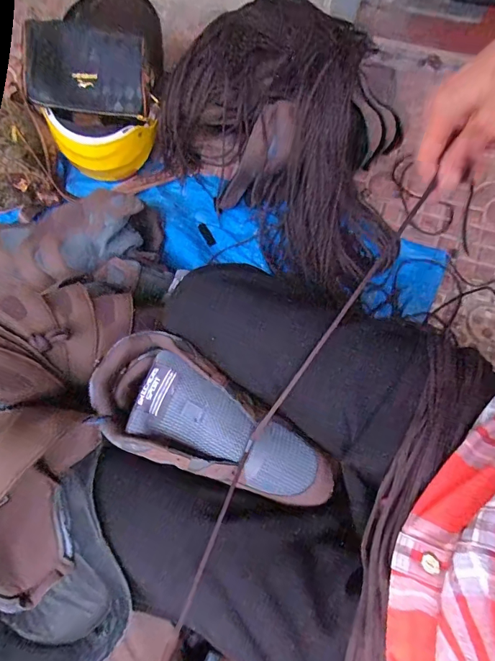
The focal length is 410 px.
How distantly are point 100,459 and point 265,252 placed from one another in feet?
1.852

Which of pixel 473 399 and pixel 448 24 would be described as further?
pixel 448 24

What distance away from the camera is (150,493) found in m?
0.359

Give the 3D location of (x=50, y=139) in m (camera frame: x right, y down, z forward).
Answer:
(-0.386, -0.374, 0.798)

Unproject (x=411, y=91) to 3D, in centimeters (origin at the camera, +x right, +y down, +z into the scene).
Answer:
(42.3, -61.9, 105.6)

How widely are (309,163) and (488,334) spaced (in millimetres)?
475

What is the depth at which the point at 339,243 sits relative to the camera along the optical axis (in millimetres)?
794

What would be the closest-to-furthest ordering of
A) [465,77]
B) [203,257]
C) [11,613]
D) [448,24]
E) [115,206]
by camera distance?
[465,77] < [11,613] < [115,206] < [203,257] < [448,24]

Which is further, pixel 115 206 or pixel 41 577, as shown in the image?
pixel 115 206

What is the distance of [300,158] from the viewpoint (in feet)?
2.499

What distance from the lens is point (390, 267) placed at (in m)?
0.819

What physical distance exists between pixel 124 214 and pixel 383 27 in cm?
95.6

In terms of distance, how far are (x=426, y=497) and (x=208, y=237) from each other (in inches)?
26.73

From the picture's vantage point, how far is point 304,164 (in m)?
0.765

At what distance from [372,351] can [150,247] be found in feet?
1.797

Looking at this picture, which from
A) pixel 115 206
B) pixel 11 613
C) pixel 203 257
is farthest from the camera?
pixel 203 257

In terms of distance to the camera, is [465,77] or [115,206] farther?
[115,206]

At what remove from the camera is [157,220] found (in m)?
0.831

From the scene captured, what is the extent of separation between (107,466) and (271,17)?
2.803 feet

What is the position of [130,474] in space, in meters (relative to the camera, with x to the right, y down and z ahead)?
(-0.104, 0.127, 0.361)

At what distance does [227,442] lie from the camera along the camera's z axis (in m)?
0.355

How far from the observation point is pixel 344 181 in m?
0.785

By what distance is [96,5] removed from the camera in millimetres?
754
